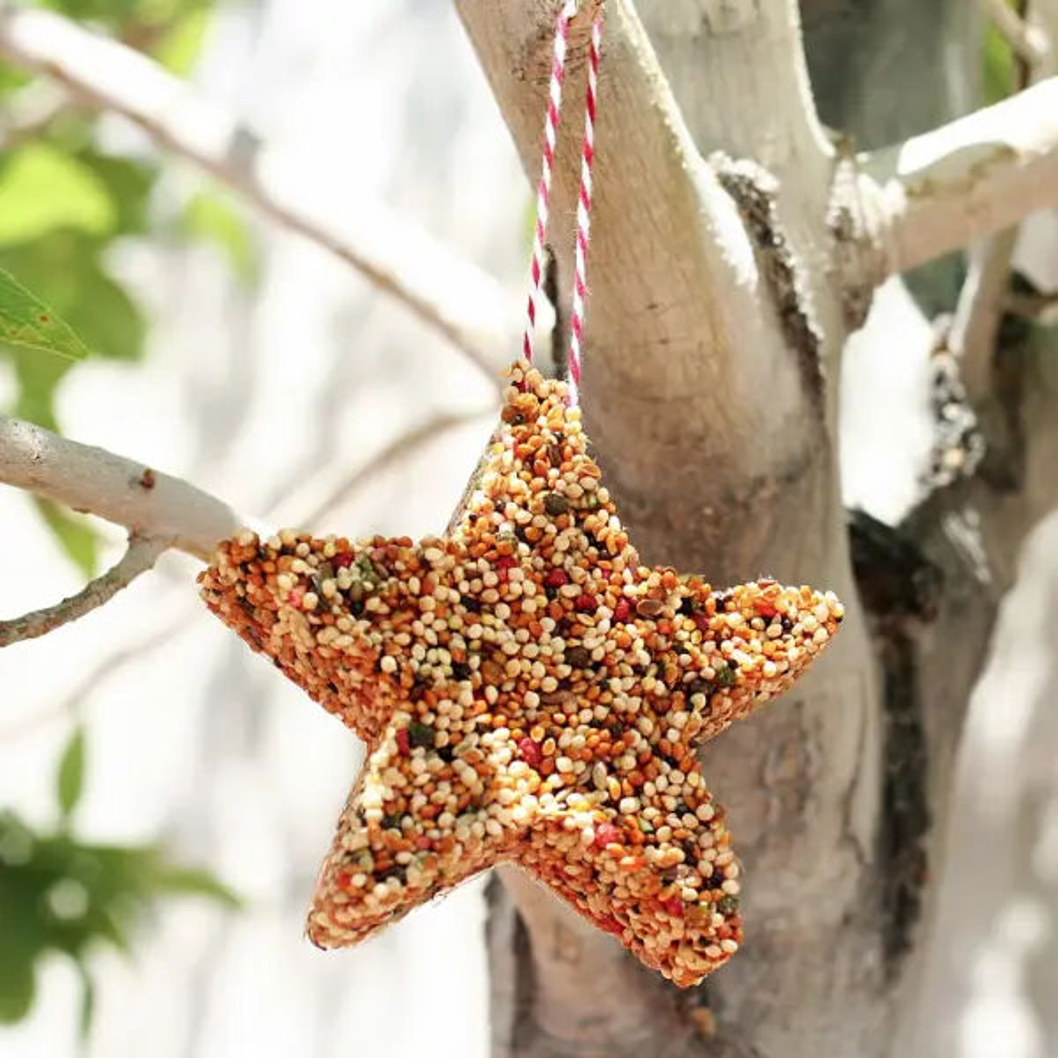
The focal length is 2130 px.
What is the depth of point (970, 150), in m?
0.343
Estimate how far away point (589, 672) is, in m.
0.302
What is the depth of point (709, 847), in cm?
30.2
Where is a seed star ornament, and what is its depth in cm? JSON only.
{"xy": [524, 697], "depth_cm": 29.9}
